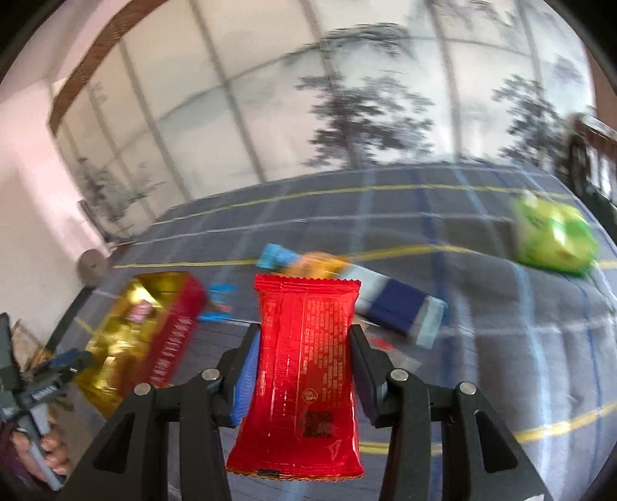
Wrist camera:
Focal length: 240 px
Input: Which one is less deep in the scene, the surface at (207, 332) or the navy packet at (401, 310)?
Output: Pretty sure it's the navy packet at (401, 310).
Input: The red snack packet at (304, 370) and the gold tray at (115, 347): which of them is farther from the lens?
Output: The gold tray is further away.
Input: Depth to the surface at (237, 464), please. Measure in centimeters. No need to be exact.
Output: 7 centimeters or so.
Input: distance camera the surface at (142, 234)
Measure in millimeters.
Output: Approximately 696 millimeters.
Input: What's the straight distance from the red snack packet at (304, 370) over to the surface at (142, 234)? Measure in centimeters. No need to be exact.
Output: Best guess: 84 centimeters.
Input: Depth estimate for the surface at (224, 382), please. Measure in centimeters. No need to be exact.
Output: About 7 centimeters.
